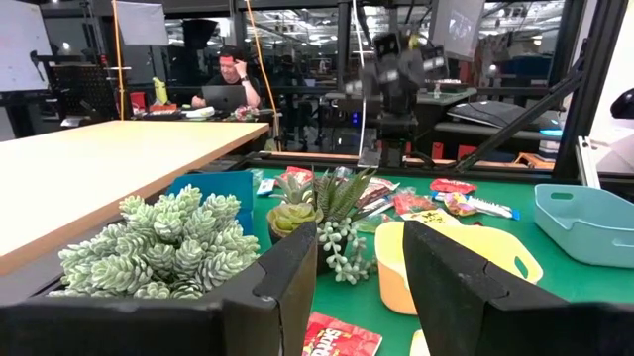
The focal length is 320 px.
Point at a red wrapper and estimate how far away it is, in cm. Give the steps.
Position in the image: (448, 183)
Endpoints: (431, 183), (475, 189)
Apparent span = √((475 - 431)² + (189 - 183)²) = 44 px
Actual span ≈ 8.6 cm
Distance from the camera = focal length × actual span / apparent span = 320 × 8.6 / 44 = 62.5 cm
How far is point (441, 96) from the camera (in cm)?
108.5
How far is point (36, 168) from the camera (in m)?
0.74
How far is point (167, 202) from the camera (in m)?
0.26
